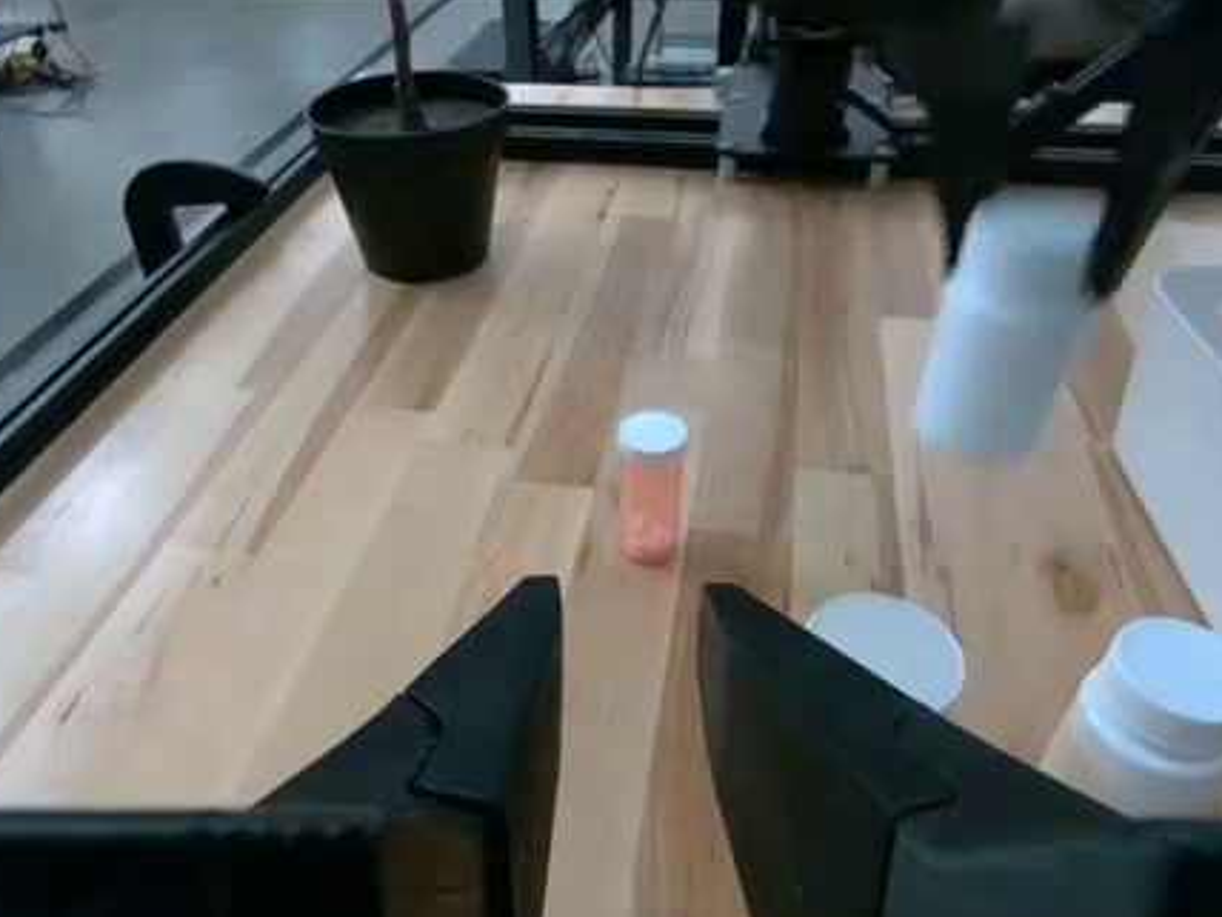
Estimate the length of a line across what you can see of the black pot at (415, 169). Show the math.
Physical size ≈ 9.3 cm
Edges: (335, 177), (495, 177)
Size in pixels = 495 − 335 = 160 px
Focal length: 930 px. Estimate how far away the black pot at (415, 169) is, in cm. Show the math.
Depth = focal length × physical size / size in pixels = 930 × 9.3 / 160 = 54.1 cm
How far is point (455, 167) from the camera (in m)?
0.526
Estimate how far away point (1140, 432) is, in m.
0.397
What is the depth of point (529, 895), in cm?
8.2
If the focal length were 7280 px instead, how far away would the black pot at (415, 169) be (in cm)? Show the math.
Depth = focal length × physical size / size in pixels = 7280 × 9.3 / 160 = 423.1 cm
